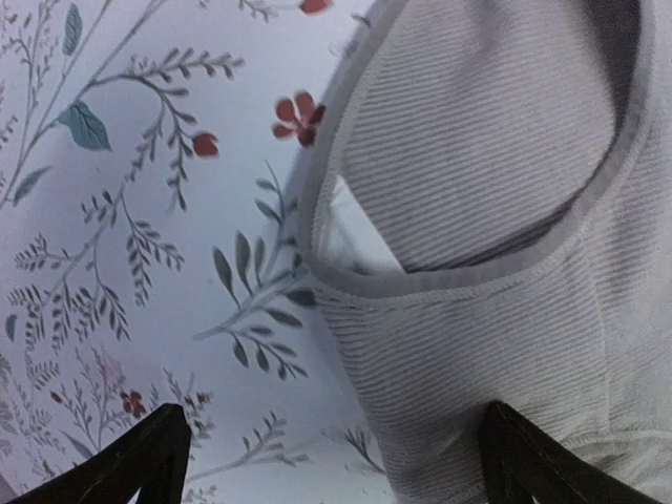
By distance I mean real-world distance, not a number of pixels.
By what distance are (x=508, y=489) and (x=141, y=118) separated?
0.16 m

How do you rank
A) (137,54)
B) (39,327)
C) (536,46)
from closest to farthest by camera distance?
(536,46) < (137,54) < (39,327)

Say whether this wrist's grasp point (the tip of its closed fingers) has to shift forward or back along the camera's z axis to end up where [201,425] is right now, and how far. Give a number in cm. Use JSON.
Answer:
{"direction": "forward", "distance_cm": 2.3}

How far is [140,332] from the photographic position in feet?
0.38

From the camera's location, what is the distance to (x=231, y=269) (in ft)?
0.35

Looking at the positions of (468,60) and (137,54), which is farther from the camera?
(137,54)

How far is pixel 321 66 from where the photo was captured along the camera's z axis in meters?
0.09

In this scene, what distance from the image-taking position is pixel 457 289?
3.41 inches

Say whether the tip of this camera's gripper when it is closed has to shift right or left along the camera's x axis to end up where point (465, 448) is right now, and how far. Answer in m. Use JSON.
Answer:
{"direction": "right", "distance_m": 0.040}

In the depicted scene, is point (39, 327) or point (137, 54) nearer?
point (137, 54)

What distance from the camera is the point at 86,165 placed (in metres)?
0.11

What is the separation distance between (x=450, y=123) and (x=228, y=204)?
68 mm

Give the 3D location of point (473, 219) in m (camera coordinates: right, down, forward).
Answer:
(0.036, -0.007, 0.087)

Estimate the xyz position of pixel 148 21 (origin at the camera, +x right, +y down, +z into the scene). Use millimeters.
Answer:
(-69, -84, 103)

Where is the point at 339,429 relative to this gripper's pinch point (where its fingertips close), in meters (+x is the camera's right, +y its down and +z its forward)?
(0.002, 0.008, 0.013)

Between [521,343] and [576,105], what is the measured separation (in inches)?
2.69

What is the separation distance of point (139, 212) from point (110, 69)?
0.06m

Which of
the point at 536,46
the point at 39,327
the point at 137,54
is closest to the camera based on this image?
the point at 536,46

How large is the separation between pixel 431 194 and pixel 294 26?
0.214 ft

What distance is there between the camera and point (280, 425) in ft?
0.36

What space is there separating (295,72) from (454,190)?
5.6 centimetres

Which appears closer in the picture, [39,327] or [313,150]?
[313,150]

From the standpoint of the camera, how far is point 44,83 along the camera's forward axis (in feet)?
0.38

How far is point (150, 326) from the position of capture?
116 millimetres

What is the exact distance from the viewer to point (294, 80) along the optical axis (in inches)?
3.79

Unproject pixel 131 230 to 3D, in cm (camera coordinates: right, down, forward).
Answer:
(-7.1, -0.6, 11.3)

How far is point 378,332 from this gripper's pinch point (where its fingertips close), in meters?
0.03
